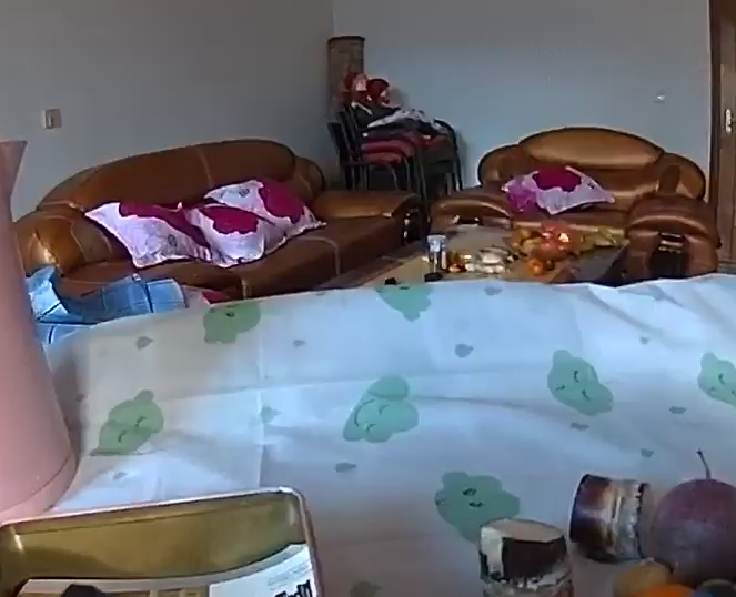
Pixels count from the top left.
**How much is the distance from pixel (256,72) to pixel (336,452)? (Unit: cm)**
391.5 centimeters

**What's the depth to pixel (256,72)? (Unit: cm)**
397.4 centimeters

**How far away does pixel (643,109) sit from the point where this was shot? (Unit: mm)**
3951 millimeters

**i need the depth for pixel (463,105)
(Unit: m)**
4.429 meters

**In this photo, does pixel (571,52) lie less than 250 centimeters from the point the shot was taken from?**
no

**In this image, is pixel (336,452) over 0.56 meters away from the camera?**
no

